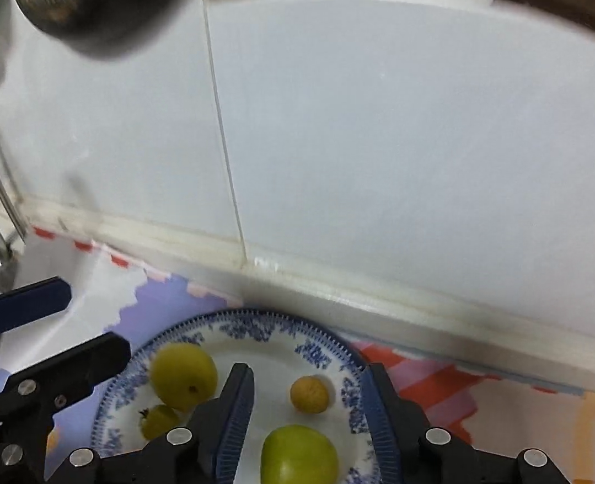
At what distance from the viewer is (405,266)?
0.710 ft

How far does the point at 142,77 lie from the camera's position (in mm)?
207

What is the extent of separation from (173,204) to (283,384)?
173 millimetres

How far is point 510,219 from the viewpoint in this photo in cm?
16.2

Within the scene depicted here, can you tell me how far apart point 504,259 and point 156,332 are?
0.912 feet

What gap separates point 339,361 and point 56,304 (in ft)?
0.618

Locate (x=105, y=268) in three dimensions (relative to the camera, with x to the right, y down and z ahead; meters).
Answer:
(-0.207, 0.023, 0.324)

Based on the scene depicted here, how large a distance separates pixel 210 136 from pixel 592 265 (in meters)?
0.259

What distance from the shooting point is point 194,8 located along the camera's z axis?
16.1 cm

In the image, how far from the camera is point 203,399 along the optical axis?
0.667ft

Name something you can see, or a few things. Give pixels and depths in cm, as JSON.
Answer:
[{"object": "green apple-like fruit", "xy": [299, 464], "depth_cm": 14.8}, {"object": "large yellow-green fruit", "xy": [183, 374], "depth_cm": 19.9}, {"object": "blue-patterned white plate", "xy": [336, 348], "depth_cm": 24.0}, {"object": "stem", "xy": [145, 413], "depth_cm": 19.2}]

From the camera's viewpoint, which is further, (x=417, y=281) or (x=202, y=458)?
(x=417, y=281)

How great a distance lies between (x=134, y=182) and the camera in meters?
0.285

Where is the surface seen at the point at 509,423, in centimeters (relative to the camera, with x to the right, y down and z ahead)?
(15.4, 12.6, 18.5)

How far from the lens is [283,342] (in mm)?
253

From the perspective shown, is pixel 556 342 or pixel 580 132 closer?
pixel 580 132

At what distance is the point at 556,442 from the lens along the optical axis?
16.2cm

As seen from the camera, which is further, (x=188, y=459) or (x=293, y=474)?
(x=293, y=474)
